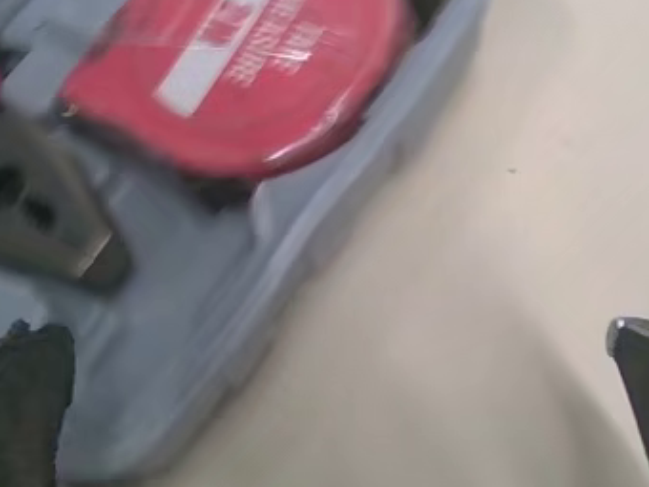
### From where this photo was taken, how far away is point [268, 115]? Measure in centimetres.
12.8 cm.

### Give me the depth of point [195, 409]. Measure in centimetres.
11.7 cm.

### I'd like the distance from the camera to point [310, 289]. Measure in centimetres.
13.5 cm.

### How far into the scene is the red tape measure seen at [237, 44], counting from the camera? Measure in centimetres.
13.6 cm.

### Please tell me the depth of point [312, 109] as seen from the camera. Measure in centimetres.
12.7 cm.

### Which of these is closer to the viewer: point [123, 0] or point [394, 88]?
Point [394, 88].

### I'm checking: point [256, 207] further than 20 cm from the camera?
No.

